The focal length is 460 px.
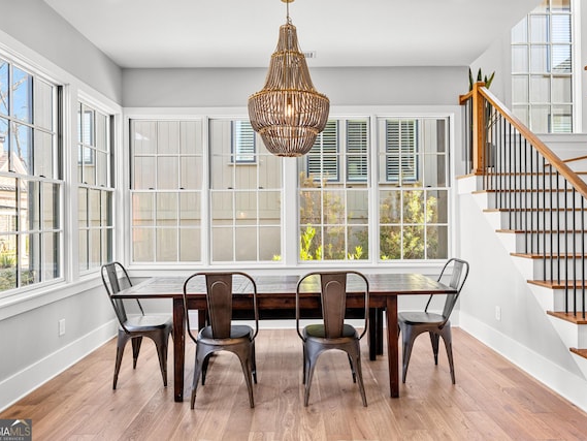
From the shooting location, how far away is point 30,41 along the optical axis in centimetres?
342

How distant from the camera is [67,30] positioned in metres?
4.00

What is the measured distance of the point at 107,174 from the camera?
200 inches

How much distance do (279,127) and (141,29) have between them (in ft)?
6.39

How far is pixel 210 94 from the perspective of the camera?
5.27m

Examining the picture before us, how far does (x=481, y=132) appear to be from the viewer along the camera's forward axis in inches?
181

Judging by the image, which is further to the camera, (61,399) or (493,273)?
(493,273)

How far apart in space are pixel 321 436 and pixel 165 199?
11.6ft

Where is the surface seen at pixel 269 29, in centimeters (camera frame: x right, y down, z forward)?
(-22, -175, 417)

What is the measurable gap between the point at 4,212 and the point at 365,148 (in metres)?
3.68

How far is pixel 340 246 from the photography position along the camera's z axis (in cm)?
536

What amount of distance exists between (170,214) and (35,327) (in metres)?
2.14

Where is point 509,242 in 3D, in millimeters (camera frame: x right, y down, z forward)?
(1866, 188, 3929)

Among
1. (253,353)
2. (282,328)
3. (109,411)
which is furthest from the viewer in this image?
(282,328)

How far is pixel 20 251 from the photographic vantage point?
3.39m

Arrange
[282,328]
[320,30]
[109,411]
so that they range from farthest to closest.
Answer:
1. [282,328]
2. [320,30]
3. [109,411]

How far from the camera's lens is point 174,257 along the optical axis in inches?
211

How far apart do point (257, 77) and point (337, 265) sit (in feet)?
7.72

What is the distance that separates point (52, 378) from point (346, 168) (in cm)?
359

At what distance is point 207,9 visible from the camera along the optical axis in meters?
3.77

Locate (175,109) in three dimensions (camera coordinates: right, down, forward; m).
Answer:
(-1.36, -1.27, 5.25)

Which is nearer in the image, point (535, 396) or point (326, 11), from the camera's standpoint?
point (535, 396)
